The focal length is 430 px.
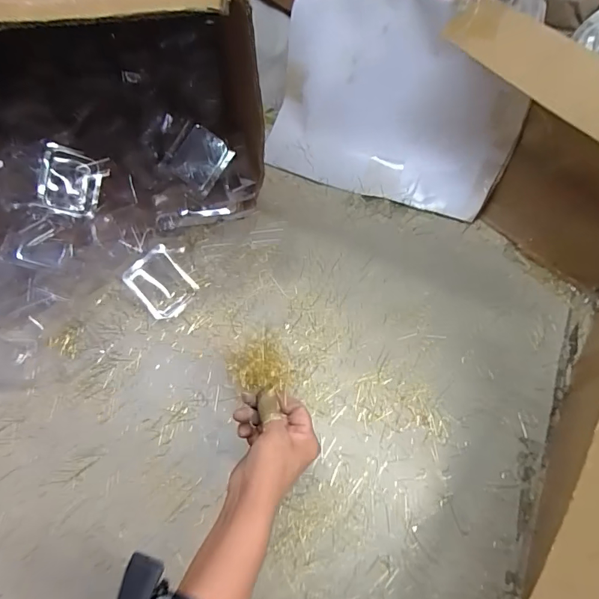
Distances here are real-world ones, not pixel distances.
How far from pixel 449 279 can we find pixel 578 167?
0.730ft

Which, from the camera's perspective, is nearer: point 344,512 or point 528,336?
point 344,512

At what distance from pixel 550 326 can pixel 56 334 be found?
69.9cm

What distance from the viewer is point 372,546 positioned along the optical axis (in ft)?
1.639

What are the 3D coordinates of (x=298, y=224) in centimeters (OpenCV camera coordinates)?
(-0.3, -12.3, 69.4)

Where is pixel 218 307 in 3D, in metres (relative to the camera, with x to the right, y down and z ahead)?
(-0.118, 0.011, 0.620)

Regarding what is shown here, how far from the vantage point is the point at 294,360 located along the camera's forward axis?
0.592 meters

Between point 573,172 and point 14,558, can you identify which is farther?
point 573,172

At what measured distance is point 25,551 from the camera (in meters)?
0.487

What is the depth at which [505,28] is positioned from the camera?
0.493 meters

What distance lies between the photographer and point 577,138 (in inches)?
22.70

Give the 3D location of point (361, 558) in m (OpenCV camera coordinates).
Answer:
(0.067, 0.285, 0.494)

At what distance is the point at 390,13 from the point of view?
0.620 meters

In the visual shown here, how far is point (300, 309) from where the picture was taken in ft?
2.036

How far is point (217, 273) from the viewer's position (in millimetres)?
645

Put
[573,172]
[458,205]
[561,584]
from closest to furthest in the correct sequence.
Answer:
[561,584], [573,172], [458,205]

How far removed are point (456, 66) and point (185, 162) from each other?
0.408 meters

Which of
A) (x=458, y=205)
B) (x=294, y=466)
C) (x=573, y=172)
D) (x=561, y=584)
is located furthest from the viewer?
(x=458, y=205)

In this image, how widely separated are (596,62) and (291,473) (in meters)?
0.529

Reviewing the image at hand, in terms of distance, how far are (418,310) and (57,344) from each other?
51.0 cm

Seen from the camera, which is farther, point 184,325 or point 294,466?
point 184,325

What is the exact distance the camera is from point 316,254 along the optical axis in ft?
2.169

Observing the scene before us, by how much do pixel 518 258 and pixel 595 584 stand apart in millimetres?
468
